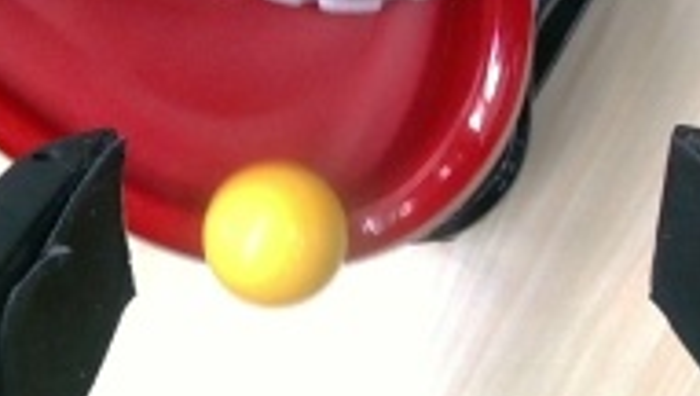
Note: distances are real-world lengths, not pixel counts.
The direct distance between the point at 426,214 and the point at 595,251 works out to 13 in.
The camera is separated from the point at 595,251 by 19 in.
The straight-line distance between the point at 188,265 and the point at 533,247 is 9 in.
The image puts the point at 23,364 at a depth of 3 in.
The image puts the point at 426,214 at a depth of 8 in.
